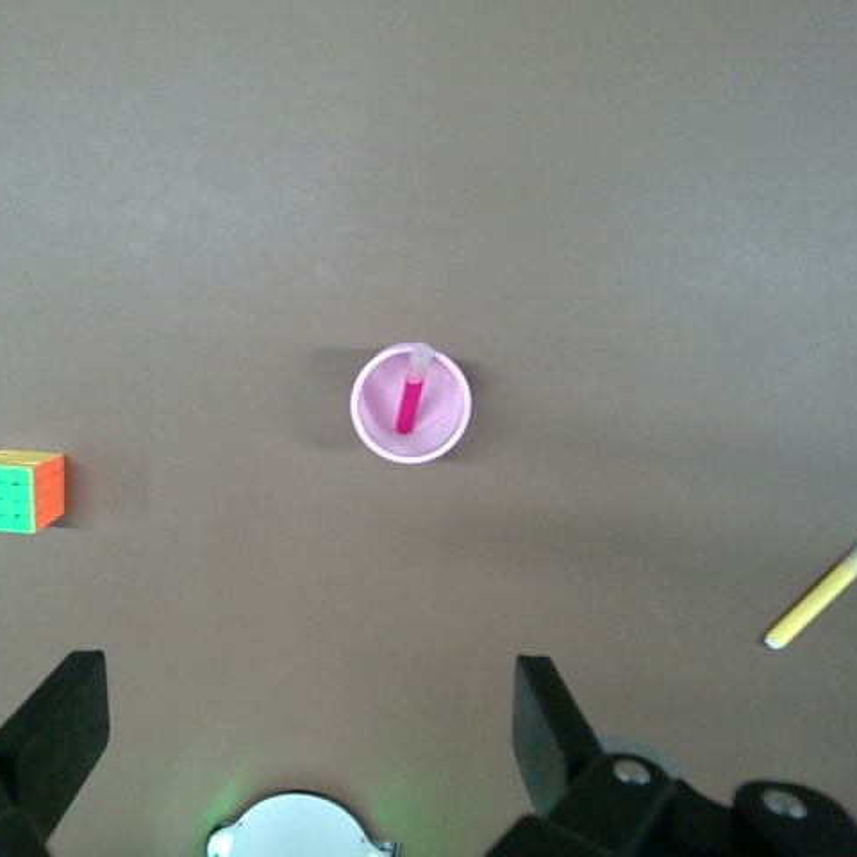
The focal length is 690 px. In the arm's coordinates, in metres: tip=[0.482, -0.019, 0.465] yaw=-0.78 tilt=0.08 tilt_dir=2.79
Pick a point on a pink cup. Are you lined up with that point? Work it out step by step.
Pink cup: pixel (447, 418)
Where the gripper would land: (380, 442)
Offset right in the picture ~ 0.057 m
Offset up in the picture ~ 0.024 m
Picture right, in the arm's axes = (cos(yaw), sin(yaw)) = (cos(-0.78), sin(-0.78)) = (0.711, -0.703)
Picture up, in the arm's axes = (-sin(yaw), cos(yaw)) = (0.703, 0.711)
Move = offset right * picture right + offset up * picture up = 0.057 * (0.711, -0.703) + 0.024 * (0.703, 0.711) = (0.057, -0.023) m
Goal = tip + move = (0.482, -0.019) + (0.057, -0.023) = (0.539, -0.042) m
Distance to move = sqrt(0.057**2 + (-0.023)**2) = 0.061 m
Lined up (within 0.02 m)? 0.061 >= 0.02, so no
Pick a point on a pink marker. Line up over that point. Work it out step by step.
Pink marker: pixel (418, 356)
Where the gripper would land: (380, 442)
Offset right in the picture ~ 0.033 m
Offset up in the picture ~ 0.078 m
Picture right, in the arm's axes = (cos(yaw), sin(yaw)) = (cos(-0.78), sin(-0.78)) = (0.711, -0.703)
Picture up, in the arm's axes = (-sin(yaw), cos(yaw)) = (0.703, 0.711)
Move = offset right * picture right + offset up * picture up = 0.033 * (0.711, -0.703) + 0.078 * (0.703, 0.711) = (0.078, 0.032) m
Goal = tip + move = (0.482, -0.019) + (0.078, 0.032) = (0.560, 0.013) m
Distance to move = sqrt(0.078**2 + 0.032**2) = 0.084 m
Lined up before moving (within 0.02 m)? 0.084 >= 0.02, so no
